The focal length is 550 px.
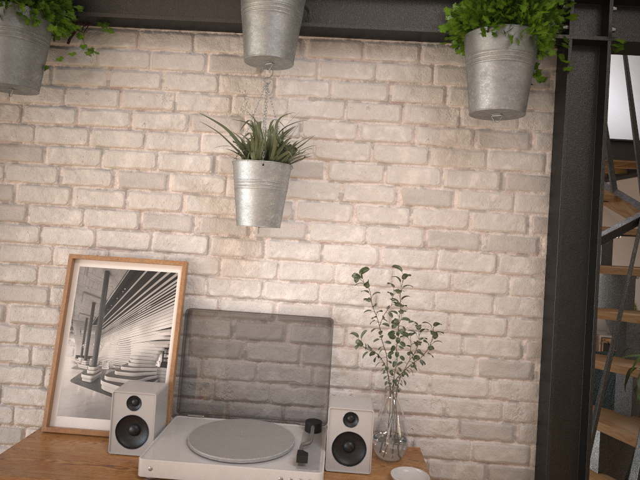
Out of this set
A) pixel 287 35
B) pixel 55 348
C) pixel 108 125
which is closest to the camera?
pixel 287 35

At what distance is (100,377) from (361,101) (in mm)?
1283

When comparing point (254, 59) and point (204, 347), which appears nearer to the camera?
point (254, 59)

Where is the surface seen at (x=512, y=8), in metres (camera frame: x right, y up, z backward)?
(0.57, 0.61, -1.63)

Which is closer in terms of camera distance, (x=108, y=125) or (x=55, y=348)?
(x=55, y=348)

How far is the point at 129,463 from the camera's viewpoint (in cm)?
161

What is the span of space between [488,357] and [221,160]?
1.15 meters

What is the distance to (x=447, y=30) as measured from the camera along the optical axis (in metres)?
1.72

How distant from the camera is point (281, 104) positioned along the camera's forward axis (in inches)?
76.5

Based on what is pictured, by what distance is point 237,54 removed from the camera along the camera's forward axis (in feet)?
6.41

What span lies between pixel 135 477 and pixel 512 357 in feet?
4.09

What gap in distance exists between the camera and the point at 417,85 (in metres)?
1.93

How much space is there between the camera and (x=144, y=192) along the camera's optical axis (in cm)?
196

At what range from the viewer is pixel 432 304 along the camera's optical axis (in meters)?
1.91

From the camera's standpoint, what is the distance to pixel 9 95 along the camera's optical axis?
1.81 meters

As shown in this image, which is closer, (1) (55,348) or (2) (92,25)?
(1) (55,348)

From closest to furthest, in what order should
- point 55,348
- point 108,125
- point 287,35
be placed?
point 287,35 → point 55,348 → point 108,125

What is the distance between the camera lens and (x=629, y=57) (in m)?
3.93

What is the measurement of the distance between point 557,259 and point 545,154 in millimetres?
368

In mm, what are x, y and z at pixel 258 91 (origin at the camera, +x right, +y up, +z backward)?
(-216, 439, -1947)

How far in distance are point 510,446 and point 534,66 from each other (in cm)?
126

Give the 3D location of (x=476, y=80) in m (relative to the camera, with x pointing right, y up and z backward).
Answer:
(0.48, 0.42, -1.70)

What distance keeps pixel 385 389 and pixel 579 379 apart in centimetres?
64
